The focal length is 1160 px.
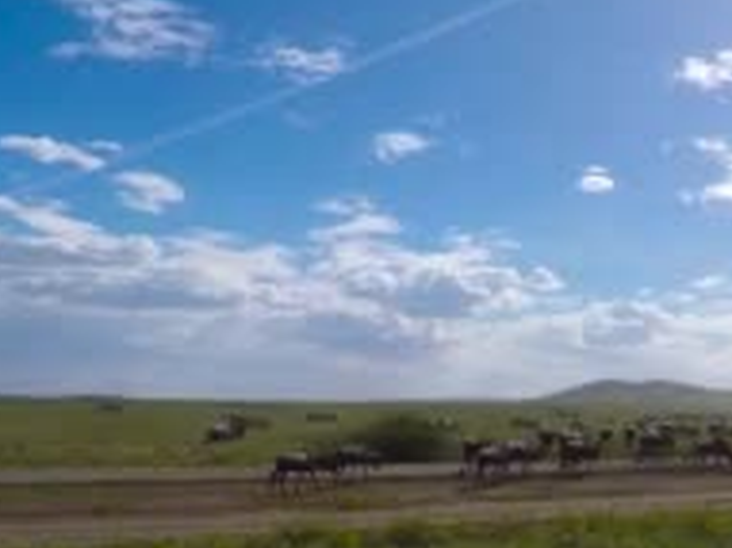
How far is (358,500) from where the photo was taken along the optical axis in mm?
27060

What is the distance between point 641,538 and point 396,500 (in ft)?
41.5

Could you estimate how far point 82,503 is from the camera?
25.8 metres

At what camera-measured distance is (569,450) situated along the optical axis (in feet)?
130

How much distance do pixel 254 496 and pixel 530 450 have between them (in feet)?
49.3

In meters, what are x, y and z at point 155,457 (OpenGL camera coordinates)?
(-6.84, -6.42, -41.87)

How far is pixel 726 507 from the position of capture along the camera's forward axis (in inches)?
922

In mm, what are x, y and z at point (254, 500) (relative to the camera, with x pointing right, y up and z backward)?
(-2418, -5315, -27837)

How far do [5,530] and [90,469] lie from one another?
596 inches

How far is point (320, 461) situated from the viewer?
115ft

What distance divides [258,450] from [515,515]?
98.2 feet

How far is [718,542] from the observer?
50.7 feet

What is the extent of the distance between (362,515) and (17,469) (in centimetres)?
1529

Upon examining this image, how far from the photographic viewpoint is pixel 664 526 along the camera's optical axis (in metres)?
17.6

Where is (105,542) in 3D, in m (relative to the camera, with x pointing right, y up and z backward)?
(-3.60, -3.93, -17.76)

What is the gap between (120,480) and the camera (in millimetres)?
30679

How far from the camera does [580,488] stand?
31202 millimetres
